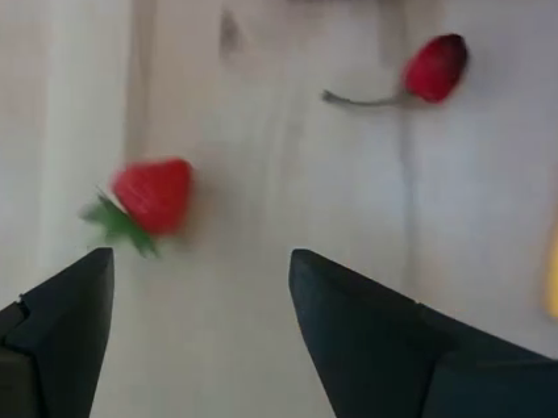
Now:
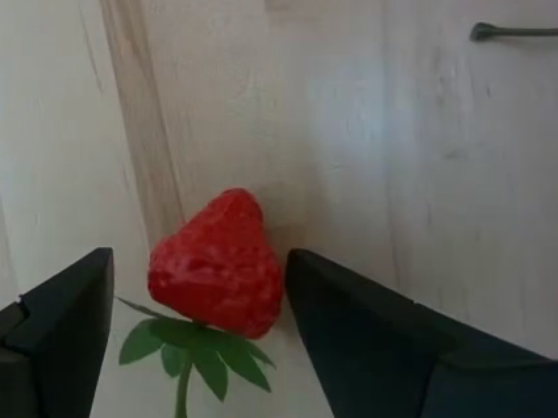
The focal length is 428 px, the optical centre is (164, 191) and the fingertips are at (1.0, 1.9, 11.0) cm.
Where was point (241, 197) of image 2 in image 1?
[180, 164]
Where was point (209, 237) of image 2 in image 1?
[155, 180]
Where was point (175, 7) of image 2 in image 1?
[171, 47]
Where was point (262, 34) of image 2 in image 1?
[215, 71]
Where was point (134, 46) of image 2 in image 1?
[143, 69]
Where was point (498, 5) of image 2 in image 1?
[342, 83]
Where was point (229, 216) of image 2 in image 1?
[170, 172]
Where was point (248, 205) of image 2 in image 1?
[182, 168]
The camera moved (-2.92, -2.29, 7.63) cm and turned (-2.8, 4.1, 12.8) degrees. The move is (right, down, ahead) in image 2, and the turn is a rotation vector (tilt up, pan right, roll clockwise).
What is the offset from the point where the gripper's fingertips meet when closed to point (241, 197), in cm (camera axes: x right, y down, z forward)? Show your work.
In image 1: (180, 164)
Lens distortion: small
Corrected for the turn = (180, 164) rotated by (2.8, -4.1, -12.8) degrees = (141, 144)
Parallax in x = 141 − 241 = -100 px
Pixels from centre = 141 − 164 = -23 px
Depth = (focal length × move right − pixels from centre × move ahead) / parallax = (428 × (-2.92) − (-23) × 7.63) / (-100) = (-1249.76 − (-175.49)) / (-100) = -1074.27 / (-100) = 10.7 cm
Right of the camera = (x − centre x) × depth / focal length = (241 − 164) × 10.7 / 428 = 1.9 cm
Down from the camera = (y − centre y) × depth / focal length = (197 − 191) × 10.7 / 428 = 0.1 cm
Offset = (right, down, depth) − fingertips = (1.9, 0.1, 10.7) − (1.0, 1.9, 11.0) = (0.9, -1.8, -0.3) cm
Between the fingers? maybe
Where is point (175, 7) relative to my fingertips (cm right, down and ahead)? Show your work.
In image 1: (171, 47)
Lens distortion: small
Corrected for the turn = (171, 47) rotated by (2.8, -4.1, -12.8) degrees = (105, 28)
Parallax in x = 105 − 175 = -70 px
Pixels from centre = 105 − 164 = -59 px
Depth = (focal length × move right − pixels from centre × move ahead) / parallax = (428 × (-2.92) − (-59) × 7.63) / (-70) = (-1249.76 − (-450.17)) / (-70) = -799.59 / (-70) = 11.4 cm
Right of the camera = (x − centre x) × depth / focal length = (175 − 164) × 11.4 / 428 = 0.3 cm
Down from the camera = (y − centre y) × depth / focal length = (7 − 191) × 11.4 / 428 = -4.9 cm
Offset = (right, down, depth) − fingertips = (0.3, -4.9, 11.4) − (1.0, 1.9, 11.0) = (-0.7, -6.8, 0.4) cm
Between the fingers? no
